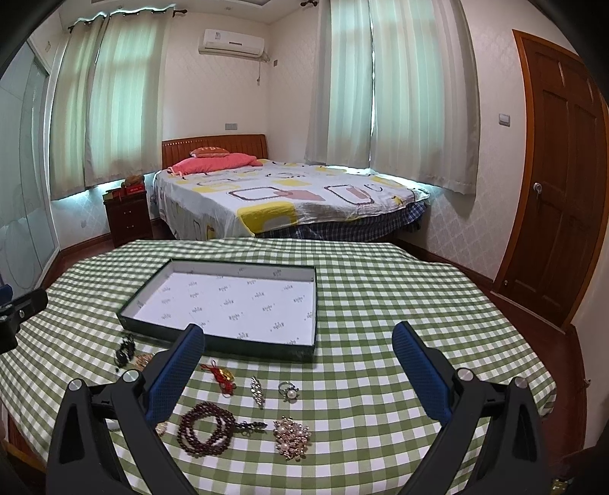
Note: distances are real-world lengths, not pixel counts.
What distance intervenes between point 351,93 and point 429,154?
904 millimetres

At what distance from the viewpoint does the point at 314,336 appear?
0.298 metres

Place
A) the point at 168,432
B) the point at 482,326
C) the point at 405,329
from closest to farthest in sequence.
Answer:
the point at 405,329
the point at 168,432
the point at 482,326

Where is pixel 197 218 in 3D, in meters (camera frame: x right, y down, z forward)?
(-0.445, -0.194, 0.969)

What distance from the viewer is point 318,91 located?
1.836 metres

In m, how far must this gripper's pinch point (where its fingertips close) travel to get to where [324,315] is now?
0.267

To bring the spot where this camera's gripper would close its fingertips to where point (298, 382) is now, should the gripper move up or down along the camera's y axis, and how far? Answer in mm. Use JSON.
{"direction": "down", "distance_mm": 116}

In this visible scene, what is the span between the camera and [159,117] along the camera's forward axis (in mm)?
1790

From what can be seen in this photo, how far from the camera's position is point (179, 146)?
2133mm

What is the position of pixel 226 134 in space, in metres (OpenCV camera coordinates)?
(-0.874, -1.600, 2.514)

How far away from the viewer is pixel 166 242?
0.710 meters

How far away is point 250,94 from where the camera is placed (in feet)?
8.024

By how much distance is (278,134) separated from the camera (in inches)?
104.00

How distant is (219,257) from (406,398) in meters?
0.505

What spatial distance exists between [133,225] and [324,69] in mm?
2417

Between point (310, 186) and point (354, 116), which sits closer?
point (310, 186)

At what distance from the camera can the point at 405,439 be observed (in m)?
0.184

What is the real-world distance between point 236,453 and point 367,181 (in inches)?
62.84

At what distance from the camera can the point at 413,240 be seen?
172.5 cm

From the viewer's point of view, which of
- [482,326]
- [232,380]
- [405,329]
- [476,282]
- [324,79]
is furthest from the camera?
[324,79]

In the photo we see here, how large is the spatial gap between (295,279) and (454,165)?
58.16 inches

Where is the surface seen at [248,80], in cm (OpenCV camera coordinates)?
(-63.2, -237.8, 233.3)

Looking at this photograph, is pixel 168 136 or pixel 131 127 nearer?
pixel 131 127

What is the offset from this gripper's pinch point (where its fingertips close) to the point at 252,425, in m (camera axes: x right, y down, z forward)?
(-0.049, 0.140, 0.075)

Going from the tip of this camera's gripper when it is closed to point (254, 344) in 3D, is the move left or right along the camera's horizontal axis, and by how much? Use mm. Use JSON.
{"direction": "left", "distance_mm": 56}

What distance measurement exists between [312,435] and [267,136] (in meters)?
3.254

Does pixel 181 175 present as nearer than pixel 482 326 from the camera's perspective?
No
